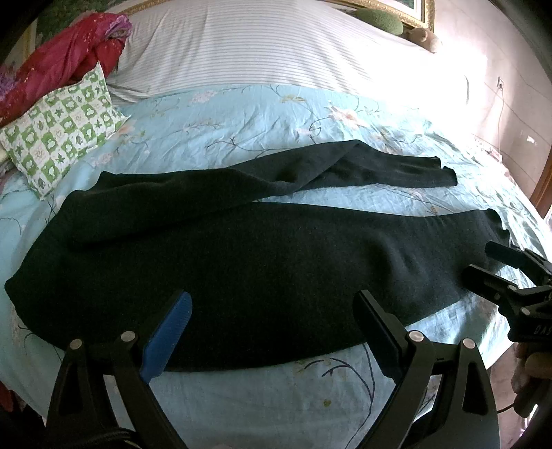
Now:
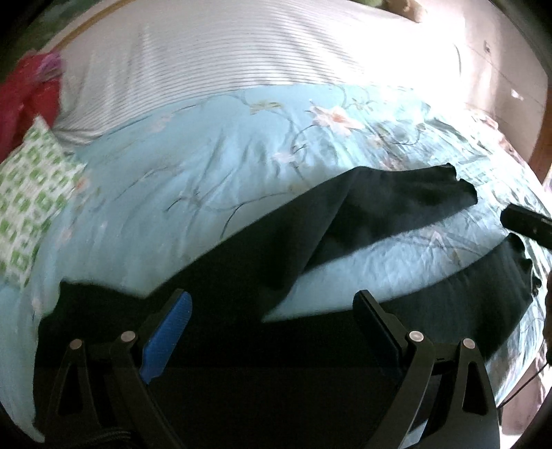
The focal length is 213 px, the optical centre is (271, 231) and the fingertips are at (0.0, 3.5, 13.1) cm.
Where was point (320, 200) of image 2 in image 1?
[325, 148]
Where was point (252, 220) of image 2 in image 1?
[275, 152]
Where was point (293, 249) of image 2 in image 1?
[303, 167]
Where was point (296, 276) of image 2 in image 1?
[304, 186]
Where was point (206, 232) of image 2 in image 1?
[239, 159]
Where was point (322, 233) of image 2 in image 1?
[325, 168]
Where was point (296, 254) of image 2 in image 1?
[305, 171]
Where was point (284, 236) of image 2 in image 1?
[297, 160]
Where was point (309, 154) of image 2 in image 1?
[323, 133]
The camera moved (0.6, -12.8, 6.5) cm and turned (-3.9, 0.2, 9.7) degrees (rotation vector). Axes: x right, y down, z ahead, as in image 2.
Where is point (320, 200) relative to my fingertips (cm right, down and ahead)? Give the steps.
Same point in image 1: (325, 148)
Lens distortion: too large to triangulate
Depth by eye ~ 25.0 cm
Right of the camera ~ 5.8 cm
Down from the camera ~ -3.8 cm
Offset = (right, down, depth) - fingertips = (5.8, -3.8, 25.0) - (0.0, 3.5, 13.1) = (5.8, -7.3, 11.9) cm
If I closed now, would that point be between the fingertips? no
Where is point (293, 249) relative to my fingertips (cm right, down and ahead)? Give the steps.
Same point in image 1: (303, 167)
Lens distortion: small
Corrected for the turn = (303, 167) rotated by (3.9, -0.2, -9.7) degrees = (290, 146)
Shift in y = 146 - 249 = -103 px
Pixels from centre = 146 - 231 = -85 px
Depth = (focal length * move down - pixels from centre * move ahead) / shift = (213 * (-12.8) - (-85) * 6.5) / (-103) = (-2726.4 - (-552.5)) / (-103) = -2173.9 / (-103) = 21.1 cm
Right of the camera = (x - centre x) * depth / focal length = (293 - 271) * 21.1 / 213 = 2.2 cm
Down from the camera = (y - centre y) * depth / focal length = (249 - 231) * 21.1 / 213 = 1.8 cm
Offset = (right, down, depth) - fingertips = (2.2, 1.8, 21.1) - (0.0, 3.5, 13.1) = (2.2, -1.7, 8.0) cm
If I closed now, would that point be between the fingertips? no
